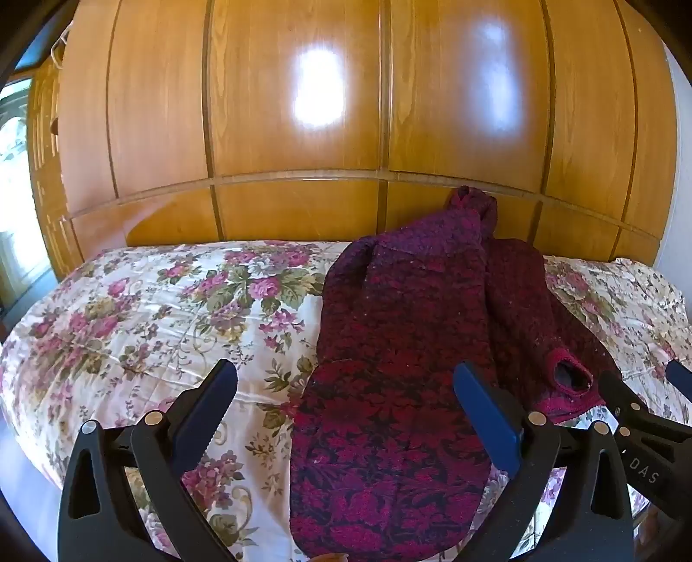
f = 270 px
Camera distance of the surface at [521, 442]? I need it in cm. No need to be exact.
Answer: 5 centimetres
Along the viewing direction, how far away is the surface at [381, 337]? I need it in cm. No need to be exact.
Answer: 22 centimetres
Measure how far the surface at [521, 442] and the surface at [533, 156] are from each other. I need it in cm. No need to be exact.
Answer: 64 centimetres
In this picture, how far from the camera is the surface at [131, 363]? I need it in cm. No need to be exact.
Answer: 26 centimetres
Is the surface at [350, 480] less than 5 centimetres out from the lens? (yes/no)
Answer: no
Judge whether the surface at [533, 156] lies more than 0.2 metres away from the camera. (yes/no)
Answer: yes
